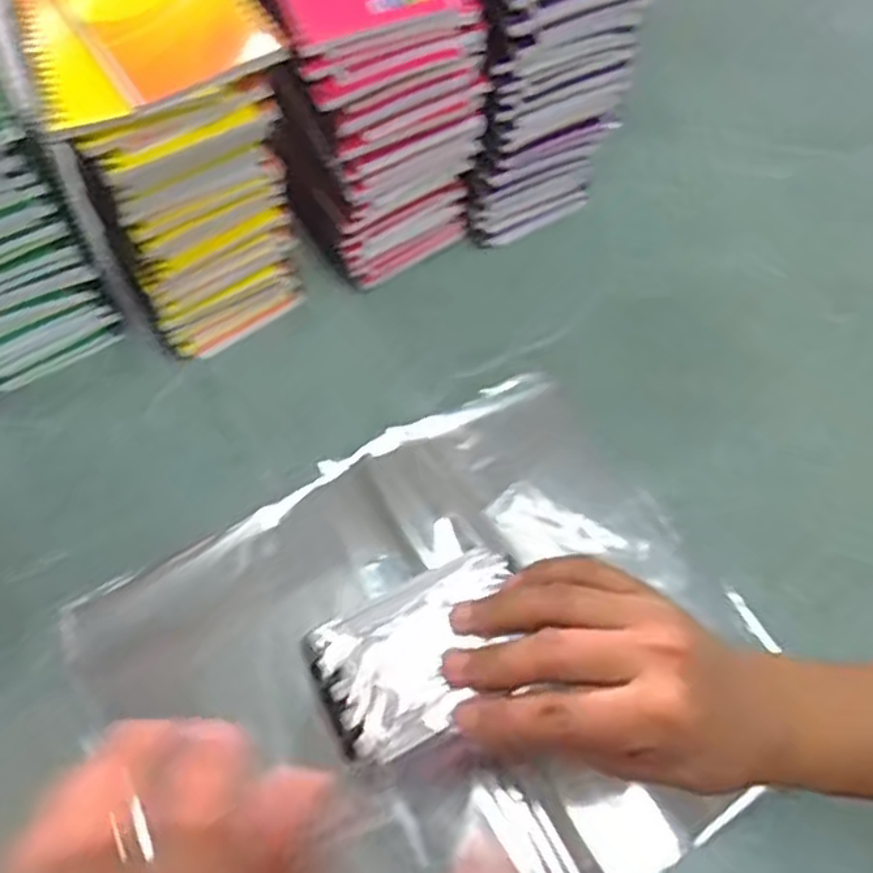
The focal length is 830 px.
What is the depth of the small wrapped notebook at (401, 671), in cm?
33.3
